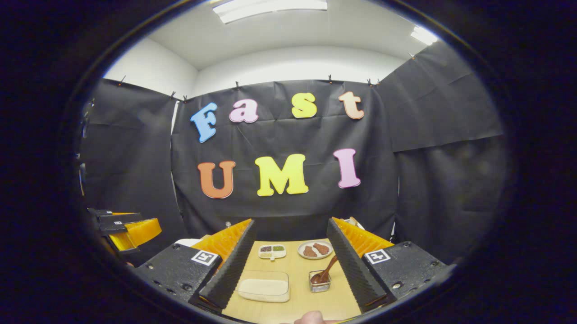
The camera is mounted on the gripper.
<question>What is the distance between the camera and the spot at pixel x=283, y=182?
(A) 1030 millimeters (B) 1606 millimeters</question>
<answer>A</answer>
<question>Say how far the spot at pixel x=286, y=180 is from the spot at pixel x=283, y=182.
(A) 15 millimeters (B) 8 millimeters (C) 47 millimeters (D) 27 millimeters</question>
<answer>D</answer>
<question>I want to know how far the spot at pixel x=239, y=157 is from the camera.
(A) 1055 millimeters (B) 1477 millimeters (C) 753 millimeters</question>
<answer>A</answer>
